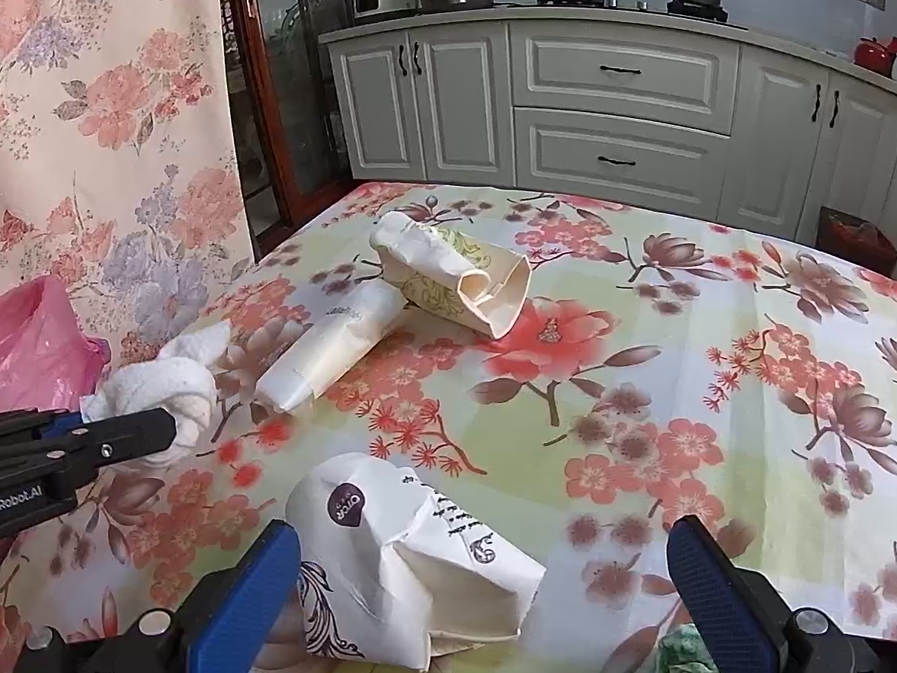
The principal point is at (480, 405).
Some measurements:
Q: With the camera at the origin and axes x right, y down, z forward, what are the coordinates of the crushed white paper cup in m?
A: [-0.025, 0.048, 0.126]
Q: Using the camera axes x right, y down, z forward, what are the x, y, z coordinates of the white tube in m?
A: [-0.077, -0.023, 0.223]
